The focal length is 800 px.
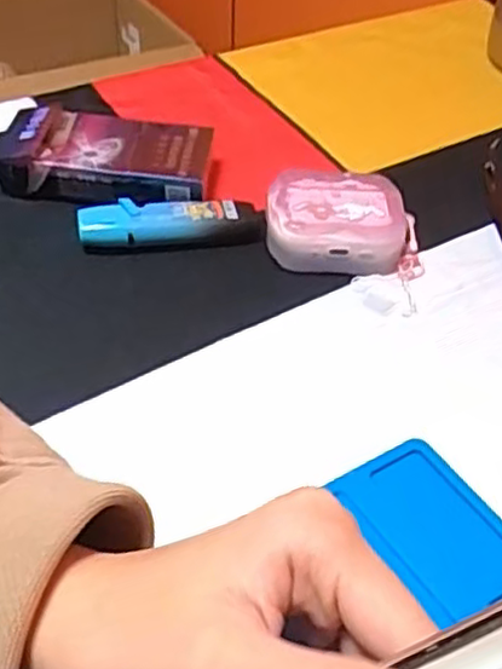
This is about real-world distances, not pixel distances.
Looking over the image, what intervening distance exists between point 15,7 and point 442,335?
89.0cm

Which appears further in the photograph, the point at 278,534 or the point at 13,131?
the point at 13,131

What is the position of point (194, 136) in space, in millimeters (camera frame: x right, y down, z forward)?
(-28, -101, 423)

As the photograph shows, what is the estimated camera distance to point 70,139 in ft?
1.362

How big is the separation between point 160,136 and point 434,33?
25.4cm

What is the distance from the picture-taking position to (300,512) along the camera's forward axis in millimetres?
183

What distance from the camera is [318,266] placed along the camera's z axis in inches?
14.77

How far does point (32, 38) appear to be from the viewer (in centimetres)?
109.6

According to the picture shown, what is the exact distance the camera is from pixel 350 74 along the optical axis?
0.542 metres

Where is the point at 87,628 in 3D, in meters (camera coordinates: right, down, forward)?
(-0.039, 0.070, 0.188)

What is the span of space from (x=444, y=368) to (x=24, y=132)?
23.3 centimetres

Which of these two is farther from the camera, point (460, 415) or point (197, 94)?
point (197, 94)

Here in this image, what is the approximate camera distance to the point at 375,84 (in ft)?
1.794

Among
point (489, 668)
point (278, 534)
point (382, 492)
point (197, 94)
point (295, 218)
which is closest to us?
point (489, 668)

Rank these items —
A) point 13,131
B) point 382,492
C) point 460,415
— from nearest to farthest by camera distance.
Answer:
point 382,492 → point 460,415 → point 13,131

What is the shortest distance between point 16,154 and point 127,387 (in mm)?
149

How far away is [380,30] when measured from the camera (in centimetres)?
56.5

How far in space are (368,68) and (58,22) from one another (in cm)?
67.3

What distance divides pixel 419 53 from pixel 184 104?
0.177 m

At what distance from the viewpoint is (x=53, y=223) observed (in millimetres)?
395

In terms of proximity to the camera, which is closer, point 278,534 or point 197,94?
point 278,534

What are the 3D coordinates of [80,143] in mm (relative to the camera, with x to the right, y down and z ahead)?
(-84, -94, 416)

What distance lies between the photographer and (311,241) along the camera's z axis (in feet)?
1.209
